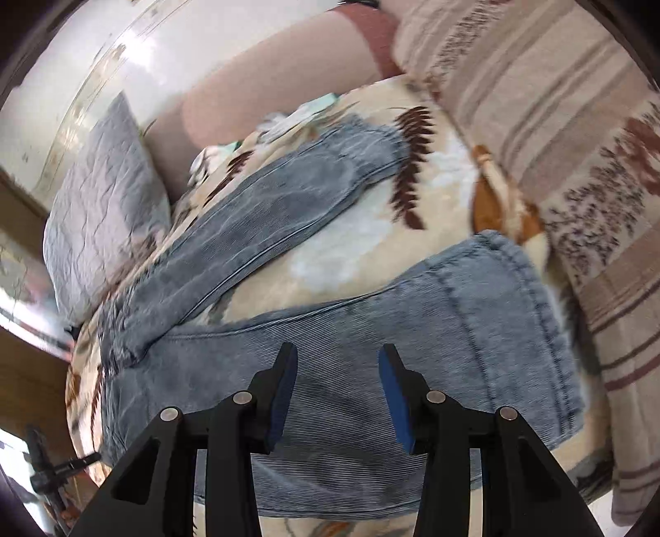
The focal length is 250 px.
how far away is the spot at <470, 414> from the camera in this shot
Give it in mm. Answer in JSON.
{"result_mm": 68}

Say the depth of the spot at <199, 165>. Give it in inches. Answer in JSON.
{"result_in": 19.6}

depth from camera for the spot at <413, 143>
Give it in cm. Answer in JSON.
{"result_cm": 26.5}

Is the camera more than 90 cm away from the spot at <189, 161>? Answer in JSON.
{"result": false}

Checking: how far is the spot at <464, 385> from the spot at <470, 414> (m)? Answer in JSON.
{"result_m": 0.058}

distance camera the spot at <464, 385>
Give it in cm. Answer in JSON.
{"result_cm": 11.9}

